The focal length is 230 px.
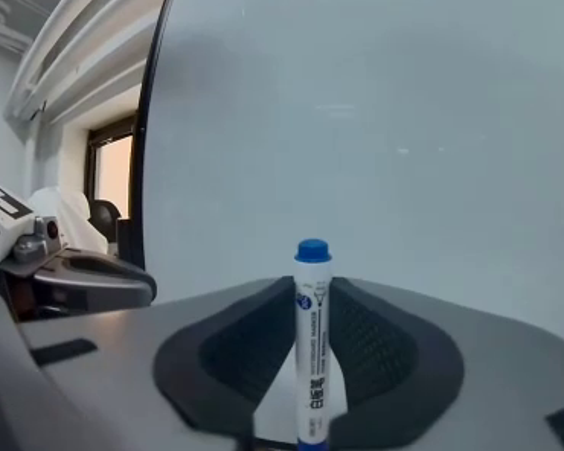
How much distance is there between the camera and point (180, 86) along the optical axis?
246 mm

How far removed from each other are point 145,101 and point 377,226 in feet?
1.072

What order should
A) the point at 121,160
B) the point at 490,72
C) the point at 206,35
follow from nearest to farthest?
the point at 490,72 < the point at 206,35 < the point at 121,160

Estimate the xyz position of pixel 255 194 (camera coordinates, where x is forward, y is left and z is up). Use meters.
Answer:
(0.237, 0.028, 0.031)

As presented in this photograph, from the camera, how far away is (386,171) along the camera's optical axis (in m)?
0.199

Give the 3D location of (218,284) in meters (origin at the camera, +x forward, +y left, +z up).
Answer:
(0.264, 0.071, -0.067)

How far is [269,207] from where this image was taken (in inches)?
9.27

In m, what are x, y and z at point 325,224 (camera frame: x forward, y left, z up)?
(0.223, -0.042, 0.000)

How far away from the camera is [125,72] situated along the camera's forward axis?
3.680 feet

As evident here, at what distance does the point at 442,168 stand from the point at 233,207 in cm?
21.6

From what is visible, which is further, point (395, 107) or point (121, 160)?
point (121, 160)

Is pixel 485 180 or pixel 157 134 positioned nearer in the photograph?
pixel 485 180

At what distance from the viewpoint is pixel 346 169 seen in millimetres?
209

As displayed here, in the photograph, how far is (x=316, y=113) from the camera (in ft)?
0.683

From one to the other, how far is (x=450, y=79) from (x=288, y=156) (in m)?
0.189

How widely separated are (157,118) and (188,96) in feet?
0.170

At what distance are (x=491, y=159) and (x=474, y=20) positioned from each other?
0.169 metres

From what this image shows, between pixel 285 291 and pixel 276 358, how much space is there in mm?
32

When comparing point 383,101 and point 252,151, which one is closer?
point 383,101

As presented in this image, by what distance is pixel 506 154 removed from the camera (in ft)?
0.529

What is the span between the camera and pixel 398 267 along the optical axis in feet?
0.690

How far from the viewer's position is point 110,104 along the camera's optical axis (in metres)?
1.277

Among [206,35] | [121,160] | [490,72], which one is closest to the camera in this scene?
[490,72]
